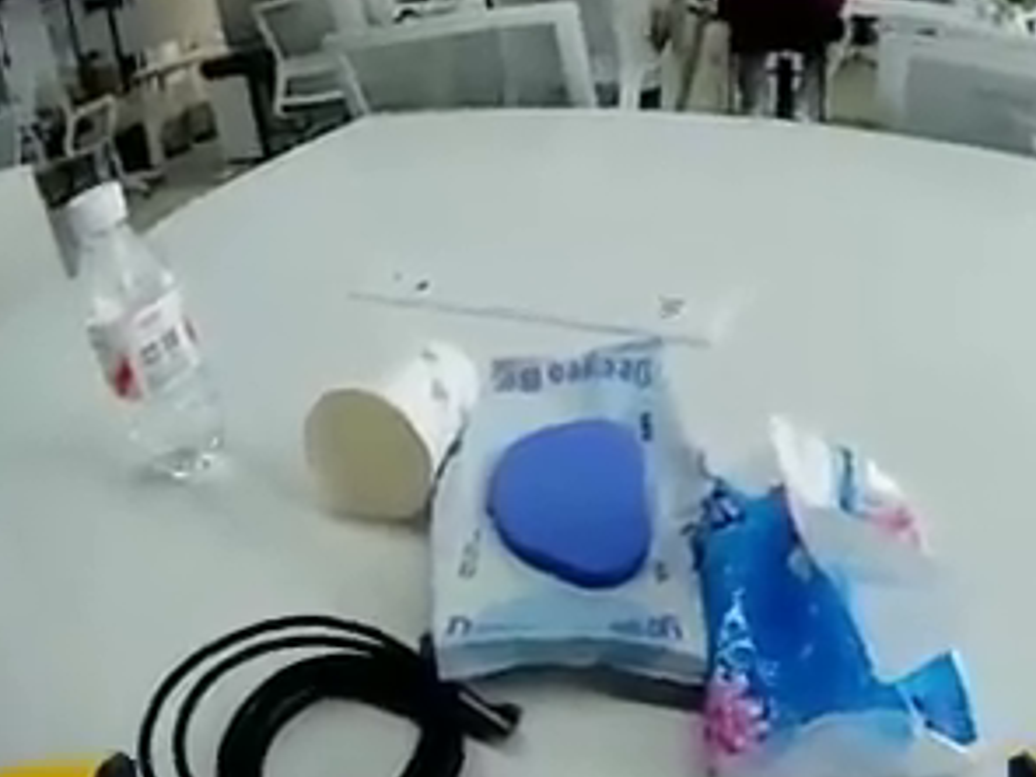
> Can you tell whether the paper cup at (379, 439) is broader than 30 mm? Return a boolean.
true
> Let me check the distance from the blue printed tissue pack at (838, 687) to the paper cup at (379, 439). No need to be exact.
The distance of the blue printed tissue pack at (838, 687) from the paper cup at (379, 439) is about 233 mm.
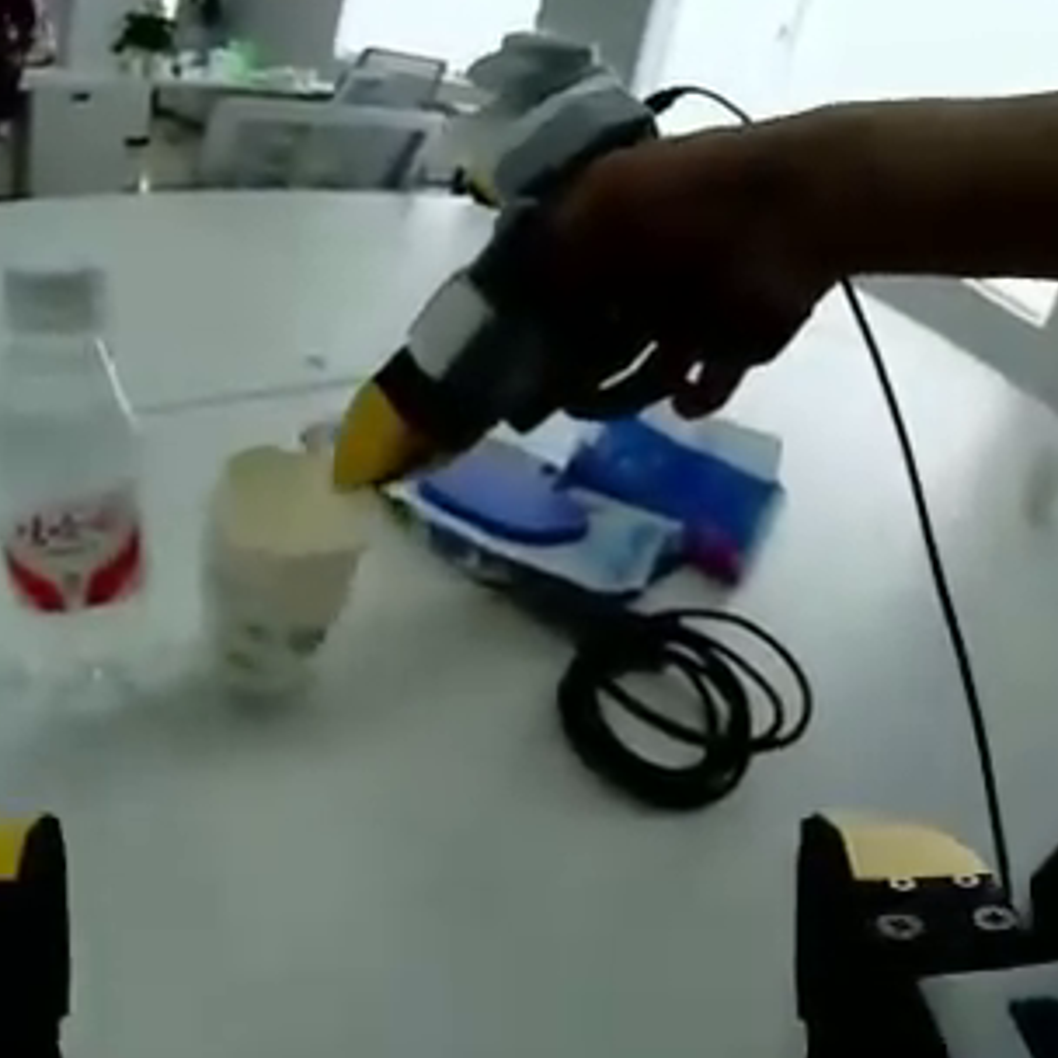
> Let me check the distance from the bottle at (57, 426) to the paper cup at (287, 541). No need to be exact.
The distance of the bottle at (57, 426) from the paper cup at (287, 541) is about 94 mm.
